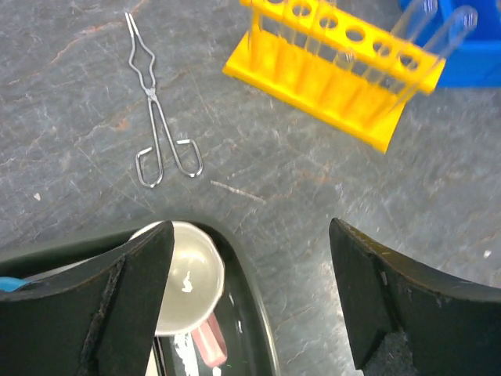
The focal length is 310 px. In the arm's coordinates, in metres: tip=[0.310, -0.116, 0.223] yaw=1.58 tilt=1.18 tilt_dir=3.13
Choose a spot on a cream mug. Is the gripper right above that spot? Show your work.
Cream mug: pixel (196, 280)
Where the gripper would land: (243, 254)
Gap right in the image ≈ -0.038 m
Gap up in the image ≈ -0.024 m
Image right, in the arm's axes = (cos(yaw), sin(yaw)) = (cos(1.58), sin(1.58)) = (-0.009, 1.000)
Image up, in the arm's axes = (-sin(yaw), cos(yaw)) = (-1.000, -0.009)
Move = gap right × image right + gap up × image up = -0.038 × (-0.009, 1.000) + (-0.024) × (-1.000, -0.009) = (0.024, -0.038) m
Target = tip + move = (0.310, -0.116) + (0.024, -0.038) = (0.334, -0.154) m
Distance to move = √(0.024² + (-0.038)²) = 0.045 m
Lined up (within 0.02 m)? 0.045 ≥ 0.02, so no
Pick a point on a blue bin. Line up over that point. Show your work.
Blue bin: pixel (473, 66)
Where the gripper would land: (243, 254)
Gap right in the image ≈ 0.283 m
Gap up in the image ≈ 0.229 m
Image right, in the arm's axes = (cos(yaw), sin(yaw)) = (cos(1.58), sin(1.58)) = (-0.009, 1.000)
Image up, in the arm's axes = (-sin(yaw), cos(yaw)) = (-1.000, -0.009)
Move = gap right × image right + gap up × image up = 0.283 × (-0.009, 1.000) + 0.229 × (-1.000, -0.009) = (-0.232, 0.281) m
Target = tip + move = (0.310, -0.116) + (-0.232, 0.281) = (0.078, 0.165) m
Distance to move = √((-0.232)² + 0.281²) = 0.364 m
Lined up already (within 0.02 m)? 0.364 ≥ 0.02, so no
